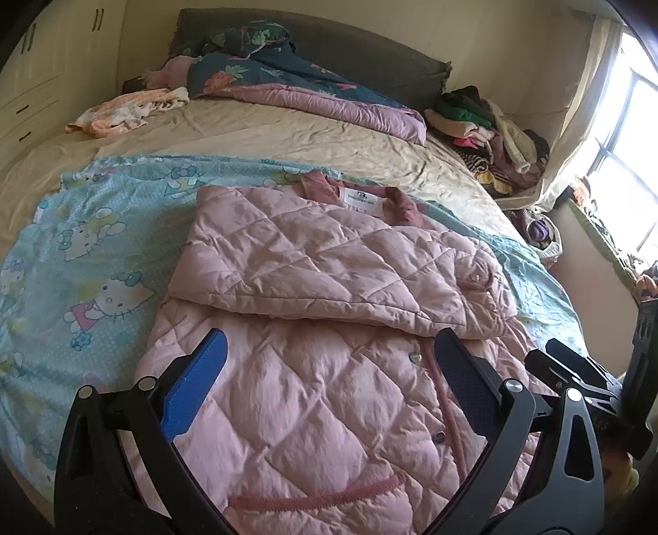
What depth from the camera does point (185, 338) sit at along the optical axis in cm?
19.3

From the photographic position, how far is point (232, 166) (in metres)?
0.43

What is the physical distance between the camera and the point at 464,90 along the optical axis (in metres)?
1.43

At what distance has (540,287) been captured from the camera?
0.52 metres

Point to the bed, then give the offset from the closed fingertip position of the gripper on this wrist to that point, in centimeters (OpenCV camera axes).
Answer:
(288, 140), offset (-11.5, -38.6, 53.8)

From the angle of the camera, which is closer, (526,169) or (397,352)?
(397,352)

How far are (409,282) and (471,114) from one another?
1698 mm

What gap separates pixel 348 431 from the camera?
0.581ft

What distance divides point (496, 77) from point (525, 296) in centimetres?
234.2

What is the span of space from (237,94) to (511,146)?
1.70 m

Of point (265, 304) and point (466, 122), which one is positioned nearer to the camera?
point (265, 304)

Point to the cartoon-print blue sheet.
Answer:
[82,255]

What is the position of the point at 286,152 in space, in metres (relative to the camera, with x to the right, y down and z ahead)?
(-0.107, -0.279, 0.600)

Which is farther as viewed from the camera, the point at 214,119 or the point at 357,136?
the point at 357,136

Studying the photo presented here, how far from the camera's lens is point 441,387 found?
0.23 m

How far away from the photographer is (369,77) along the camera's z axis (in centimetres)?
144.6

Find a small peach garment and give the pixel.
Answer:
(128, 111)

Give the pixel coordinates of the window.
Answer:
(633, 165)

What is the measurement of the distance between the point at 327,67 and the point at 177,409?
75.62 inches

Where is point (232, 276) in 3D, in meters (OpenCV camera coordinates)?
(-0.089, 0.014, 0.224)

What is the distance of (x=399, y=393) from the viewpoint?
216 millimetres
